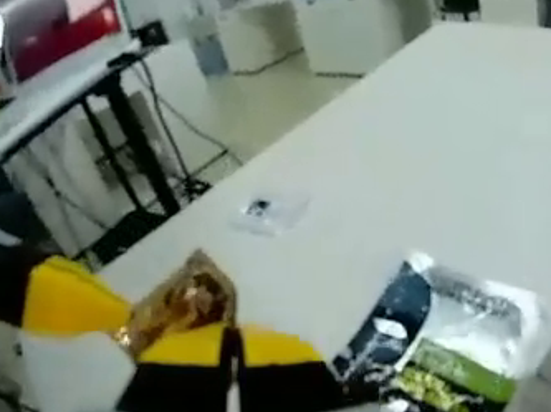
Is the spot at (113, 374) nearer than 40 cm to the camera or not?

yes

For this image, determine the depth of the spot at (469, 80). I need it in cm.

47.7 cm.

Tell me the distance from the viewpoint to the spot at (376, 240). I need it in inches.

Looks like 11.1 in.

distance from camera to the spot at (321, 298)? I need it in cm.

Close to 25.1 cm.

